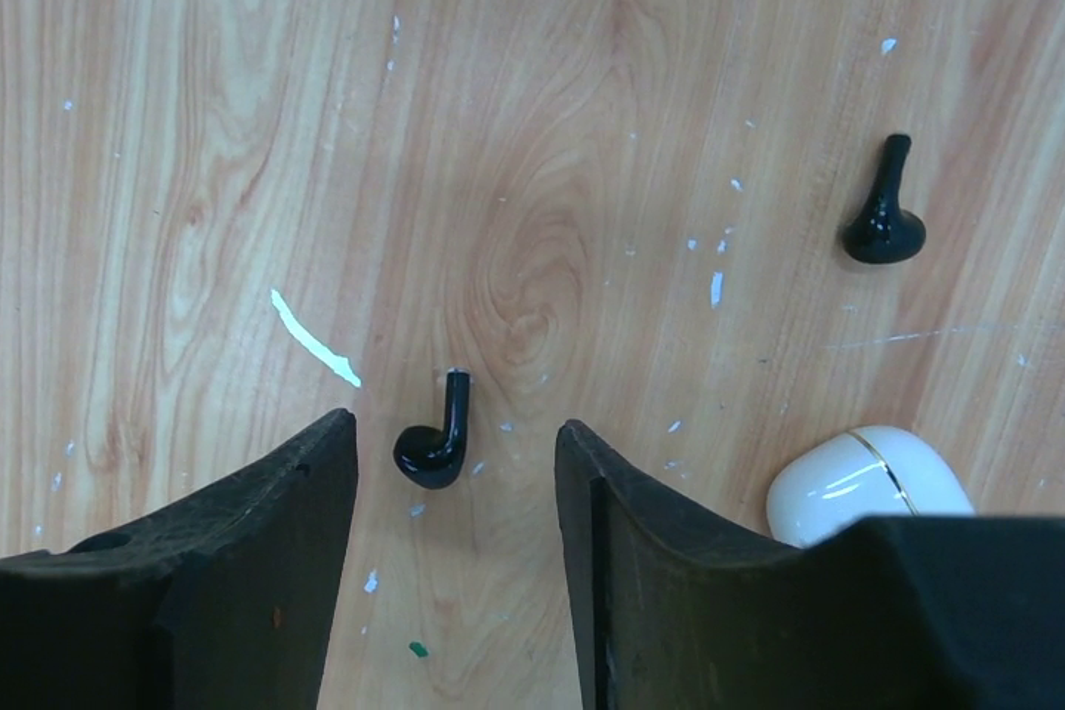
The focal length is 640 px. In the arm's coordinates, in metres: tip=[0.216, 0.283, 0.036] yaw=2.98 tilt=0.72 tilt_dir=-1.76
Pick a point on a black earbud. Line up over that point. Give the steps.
Black earbud: pixel (431, 450)
Where the gripper would land: (455, 409)
Error right in the picture ≈ -0.007 m
Error up in the picture ≈ -0.009 m
Picture right, in the arm's axes = (cos(yaw), sin(yaw)) = (cos(2.98), sin(2.98)) = (-0.987, 0.161)
Picture up, in the arm's axes = (-sin(yaw), cos(yaw)) = (-0.161, -0.987)
Move = error right · picture right + error up · picture up = -0.007 · (-0.987, 0.161) + (-0.009) · (-0.161, -0.987) = (0.008, 0.008) m
Goal = tip + move = (0.216, 0.283) + (0.008, 0.008) = (0.224, 0.291) m
Distance to move = √(0.008² + 0.008²) = 0.011 m
Lined up already (within 0.02 m)? 0.011 < 0.02, so yes
